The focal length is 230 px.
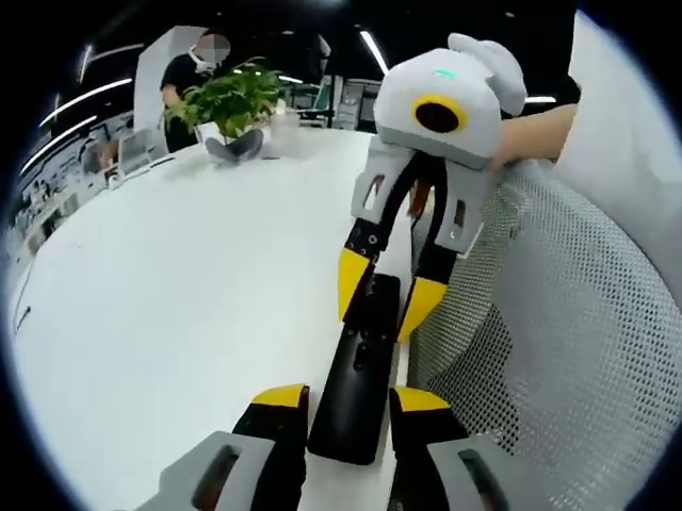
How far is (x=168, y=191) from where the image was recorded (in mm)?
347

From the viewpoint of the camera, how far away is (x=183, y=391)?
107 millimetres

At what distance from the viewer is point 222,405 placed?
0.359 ft

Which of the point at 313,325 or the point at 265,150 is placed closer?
the point at 313,325

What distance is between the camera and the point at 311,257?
0.23 meters

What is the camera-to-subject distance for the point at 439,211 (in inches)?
5.74

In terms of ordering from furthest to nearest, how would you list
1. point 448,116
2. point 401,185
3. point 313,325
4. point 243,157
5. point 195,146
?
point 195,146 > point 243,157 > point 313,325 > point 401,185 > point 448,116

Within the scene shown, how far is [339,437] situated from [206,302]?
15.3 centimetres

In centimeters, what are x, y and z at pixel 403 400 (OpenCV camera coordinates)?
(2.3, 5.8, 8.8)

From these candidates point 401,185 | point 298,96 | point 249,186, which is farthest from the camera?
point 298,96

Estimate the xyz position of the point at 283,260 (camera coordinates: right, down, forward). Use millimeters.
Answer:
(-69, -13, 223)

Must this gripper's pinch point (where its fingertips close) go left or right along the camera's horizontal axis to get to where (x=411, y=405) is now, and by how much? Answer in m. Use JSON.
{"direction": "right", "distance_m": 0.028}

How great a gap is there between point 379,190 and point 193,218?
282 mm

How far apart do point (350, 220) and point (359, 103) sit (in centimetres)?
649.9

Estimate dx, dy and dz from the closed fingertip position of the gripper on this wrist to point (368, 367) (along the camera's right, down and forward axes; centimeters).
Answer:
(1.3, 1.1, 1.2)

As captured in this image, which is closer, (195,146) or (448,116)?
(448,116)

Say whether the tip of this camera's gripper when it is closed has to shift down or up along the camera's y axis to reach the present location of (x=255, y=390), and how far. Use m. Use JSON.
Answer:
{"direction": "down", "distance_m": 0.026}

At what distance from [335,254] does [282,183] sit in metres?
0.24

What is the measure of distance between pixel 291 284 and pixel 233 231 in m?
0.12

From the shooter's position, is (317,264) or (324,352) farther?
(317,264)

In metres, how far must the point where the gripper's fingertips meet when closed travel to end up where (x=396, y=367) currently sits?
0.04

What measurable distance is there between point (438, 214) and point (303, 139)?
0.88 m

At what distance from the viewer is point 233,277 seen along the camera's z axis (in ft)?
0.64

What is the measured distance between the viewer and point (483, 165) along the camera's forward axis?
0.355ft

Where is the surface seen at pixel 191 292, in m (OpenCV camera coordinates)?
(-0.151, 0.018, 0.172)

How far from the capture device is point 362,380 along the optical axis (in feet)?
0.42

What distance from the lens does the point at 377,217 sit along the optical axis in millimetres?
149
